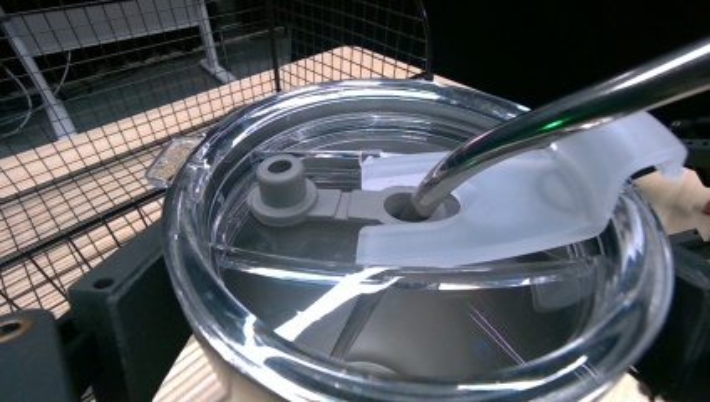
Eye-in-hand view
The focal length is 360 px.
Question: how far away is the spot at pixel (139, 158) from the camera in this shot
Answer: 36.9 cm

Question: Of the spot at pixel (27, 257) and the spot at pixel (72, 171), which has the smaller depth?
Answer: The spot at pixel (27, 257)

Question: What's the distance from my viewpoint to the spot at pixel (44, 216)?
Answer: 29.8 cm

